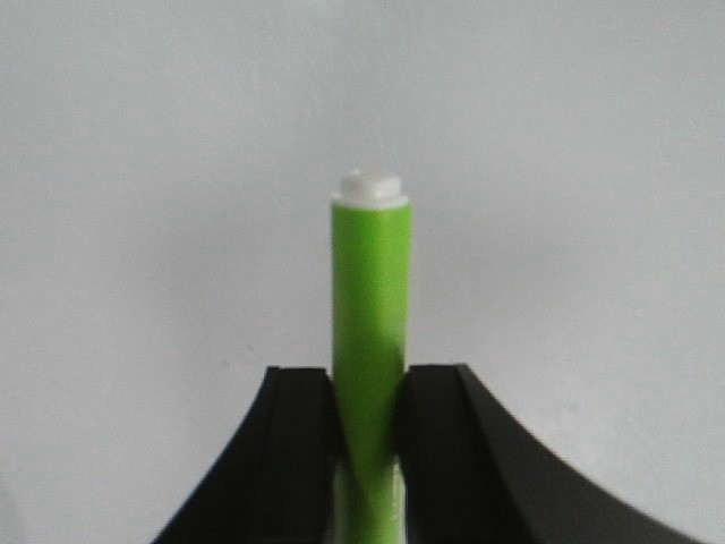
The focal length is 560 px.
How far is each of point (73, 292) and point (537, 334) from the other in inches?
6.82

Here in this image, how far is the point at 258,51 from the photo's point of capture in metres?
0.21

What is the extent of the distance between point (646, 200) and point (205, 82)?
0.16 meters

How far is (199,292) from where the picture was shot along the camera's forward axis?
0.687 feet

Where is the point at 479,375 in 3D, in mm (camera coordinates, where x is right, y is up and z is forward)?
(43, -41, 199)

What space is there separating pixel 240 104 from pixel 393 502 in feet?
0.50

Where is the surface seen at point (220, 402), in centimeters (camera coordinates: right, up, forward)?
(-5.1, -5.3, 20.8)

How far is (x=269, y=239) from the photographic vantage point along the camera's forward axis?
207 mm

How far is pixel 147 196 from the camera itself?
21.2 cm

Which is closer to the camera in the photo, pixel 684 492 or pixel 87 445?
pixel 684 492

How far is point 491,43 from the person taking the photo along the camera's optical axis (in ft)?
0.65

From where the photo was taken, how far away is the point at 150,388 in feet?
0.69

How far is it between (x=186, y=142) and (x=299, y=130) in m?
0.04

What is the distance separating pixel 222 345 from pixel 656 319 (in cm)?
15.4

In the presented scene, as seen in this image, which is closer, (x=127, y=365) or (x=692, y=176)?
(x=692, y=176)

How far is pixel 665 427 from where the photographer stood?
191 millimetres

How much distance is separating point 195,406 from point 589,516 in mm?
166

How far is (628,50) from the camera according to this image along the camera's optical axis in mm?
193

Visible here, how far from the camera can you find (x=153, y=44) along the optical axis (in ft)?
0.69

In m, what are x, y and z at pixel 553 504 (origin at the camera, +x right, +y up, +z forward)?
(0.025, -0.032, 0.074)
